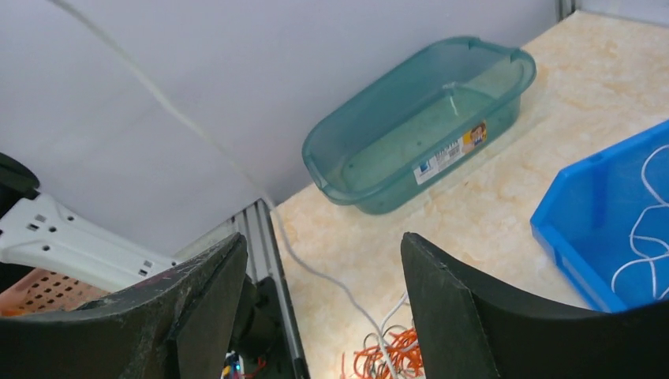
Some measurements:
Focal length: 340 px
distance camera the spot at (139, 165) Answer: 60.8 cm.
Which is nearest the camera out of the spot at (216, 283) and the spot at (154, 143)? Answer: The spot at (216, 283).
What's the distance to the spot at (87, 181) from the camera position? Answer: 59.8 cm.
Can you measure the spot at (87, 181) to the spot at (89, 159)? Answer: 4.7 cm.
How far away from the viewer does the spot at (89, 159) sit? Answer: 57.6 cm.
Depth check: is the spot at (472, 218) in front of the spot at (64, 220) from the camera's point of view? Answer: Nope.
